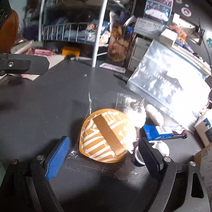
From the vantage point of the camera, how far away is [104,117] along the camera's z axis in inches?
4.79

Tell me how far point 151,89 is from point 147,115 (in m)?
0.08

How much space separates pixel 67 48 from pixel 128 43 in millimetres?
236

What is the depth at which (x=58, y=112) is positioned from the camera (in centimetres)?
15.1

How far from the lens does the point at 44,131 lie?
12.2 cm

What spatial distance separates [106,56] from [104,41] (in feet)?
0.23

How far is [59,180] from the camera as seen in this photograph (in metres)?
0.08

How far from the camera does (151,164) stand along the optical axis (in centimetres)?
7.5

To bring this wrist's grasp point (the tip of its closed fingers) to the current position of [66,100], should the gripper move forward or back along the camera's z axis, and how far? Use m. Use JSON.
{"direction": "forward", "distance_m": 0.048}

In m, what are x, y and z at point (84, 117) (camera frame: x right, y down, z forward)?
(-0.033, 0.018, 0.154)

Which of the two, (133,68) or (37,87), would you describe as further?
(133,68)

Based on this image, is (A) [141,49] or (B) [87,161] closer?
(B) [87,161]

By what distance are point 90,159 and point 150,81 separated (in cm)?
21.2

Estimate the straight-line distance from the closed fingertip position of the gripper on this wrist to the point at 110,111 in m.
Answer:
0.04

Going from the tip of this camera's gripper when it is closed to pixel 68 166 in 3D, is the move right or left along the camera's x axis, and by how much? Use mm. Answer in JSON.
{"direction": "left", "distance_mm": 41}

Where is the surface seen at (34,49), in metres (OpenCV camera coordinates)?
(-0.257, -0.211, 0.253)

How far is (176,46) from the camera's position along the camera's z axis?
0.20 m

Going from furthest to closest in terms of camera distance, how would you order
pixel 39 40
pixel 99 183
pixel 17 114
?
pixel 39 40 → pixel 17 114 → pixel 99 183

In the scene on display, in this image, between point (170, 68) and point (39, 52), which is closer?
point (170, 68)

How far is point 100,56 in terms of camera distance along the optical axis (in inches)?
13.61

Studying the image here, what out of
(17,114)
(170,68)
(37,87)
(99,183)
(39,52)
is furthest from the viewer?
(39,52)

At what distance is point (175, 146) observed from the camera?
0.463ft

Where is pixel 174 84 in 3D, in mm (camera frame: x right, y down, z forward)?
(174, -57, 209)

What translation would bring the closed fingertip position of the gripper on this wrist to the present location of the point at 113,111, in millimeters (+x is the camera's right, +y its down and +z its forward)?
(13, -36, 1)

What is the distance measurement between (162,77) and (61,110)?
0.24 metres

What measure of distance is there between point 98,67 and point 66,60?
12.5 cm

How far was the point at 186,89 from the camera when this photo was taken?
0.653 ft
